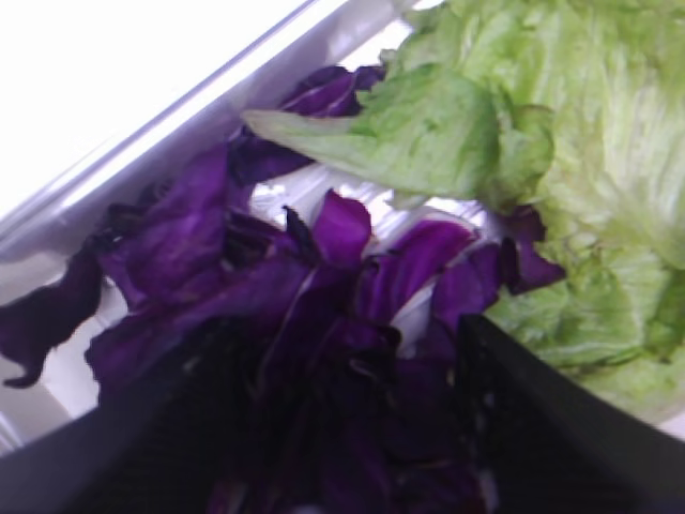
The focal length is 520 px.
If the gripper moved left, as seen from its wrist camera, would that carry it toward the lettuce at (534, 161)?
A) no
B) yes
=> A)
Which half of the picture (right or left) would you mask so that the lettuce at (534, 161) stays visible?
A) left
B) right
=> A)
